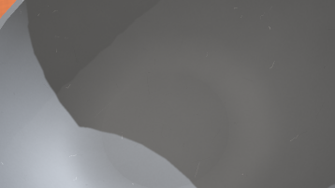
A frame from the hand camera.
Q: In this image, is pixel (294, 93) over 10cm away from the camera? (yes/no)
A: yes
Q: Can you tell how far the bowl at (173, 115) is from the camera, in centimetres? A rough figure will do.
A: Depth: 16cm.
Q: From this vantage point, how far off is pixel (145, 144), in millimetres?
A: The depth is 151mm.
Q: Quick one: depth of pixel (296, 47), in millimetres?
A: Close to 145mm.
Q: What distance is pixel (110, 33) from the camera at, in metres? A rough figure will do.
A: It's about 0.17m away.
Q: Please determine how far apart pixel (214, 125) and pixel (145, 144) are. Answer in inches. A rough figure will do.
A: approx 1in
